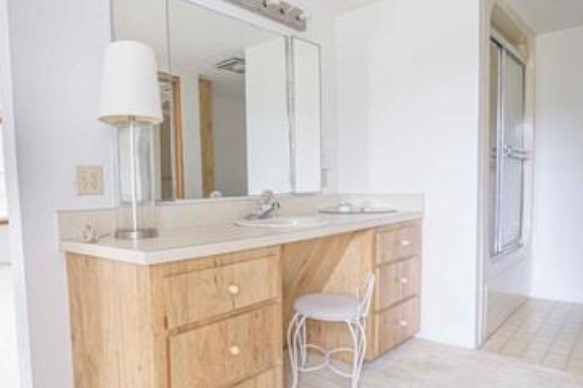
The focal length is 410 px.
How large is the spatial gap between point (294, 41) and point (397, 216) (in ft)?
4.04

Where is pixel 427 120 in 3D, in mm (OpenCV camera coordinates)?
(780, -443, 2777)

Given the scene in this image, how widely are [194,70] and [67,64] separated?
0.68 meters

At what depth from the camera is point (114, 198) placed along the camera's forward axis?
159 centimetres

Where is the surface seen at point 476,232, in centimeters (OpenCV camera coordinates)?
(101, 23, 267)

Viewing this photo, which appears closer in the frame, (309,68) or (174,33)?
(174,33)

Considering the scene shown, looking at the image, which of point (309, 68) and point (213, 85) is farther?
point (309, 68)

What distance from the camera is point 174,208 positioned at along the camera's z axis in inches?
72.2

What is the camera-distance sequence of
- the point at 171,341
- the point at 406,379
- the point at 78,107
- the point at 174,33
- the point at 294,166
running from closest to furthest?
the point at 171,341 < the point at 78,107 < the point at 174,33 < the point at 406,379 < the point at 294,166

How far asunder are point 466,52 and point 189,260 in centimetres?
214

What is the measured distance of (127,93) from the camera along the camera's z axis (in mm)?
1380

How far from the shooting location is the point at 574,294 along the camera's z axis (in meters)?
3.89

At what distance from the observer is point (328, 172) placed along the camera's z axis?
2.98 m

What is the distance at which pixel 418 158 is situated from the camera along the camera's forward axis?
282 centimetres

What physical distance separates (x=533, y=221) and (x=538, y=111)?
91 cm

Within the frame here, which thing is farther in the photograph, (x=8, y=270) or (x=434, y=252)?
(x=8, y=270)

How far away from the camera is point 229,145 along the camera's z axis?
2.21 metres

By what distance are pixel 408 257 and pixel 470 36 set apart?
1298 millimetres

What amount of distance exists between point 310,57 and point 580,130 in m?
2.35

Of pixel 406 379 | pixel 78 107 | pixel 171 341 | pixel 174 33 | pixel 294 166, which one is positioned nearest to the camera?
pixel 171 341

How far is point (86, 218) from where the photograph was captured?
1.48m

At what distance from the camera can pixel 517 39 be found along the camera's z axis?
146 inches

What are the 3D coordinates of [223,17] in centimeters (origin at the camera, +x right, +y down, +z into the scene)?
(-38, -93, 215)
